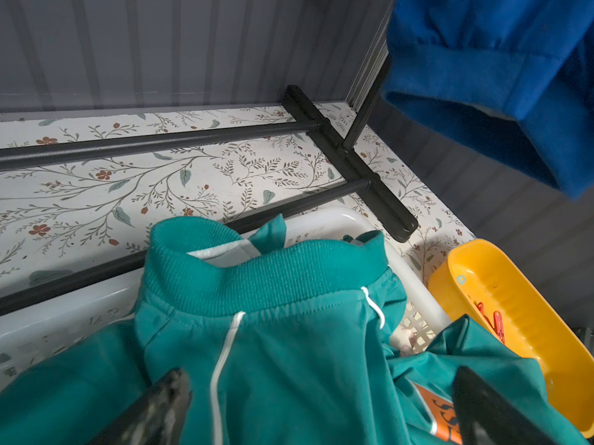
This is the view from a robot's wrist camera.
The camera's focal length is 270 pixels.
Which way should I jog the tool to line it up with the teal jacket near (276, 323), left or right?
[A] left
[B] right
[A]
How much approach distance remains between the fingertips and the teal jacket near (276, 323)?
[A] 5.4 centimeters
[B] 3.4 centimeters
[A]
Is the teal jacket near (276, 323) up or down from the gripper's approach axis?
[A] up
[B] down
[B]
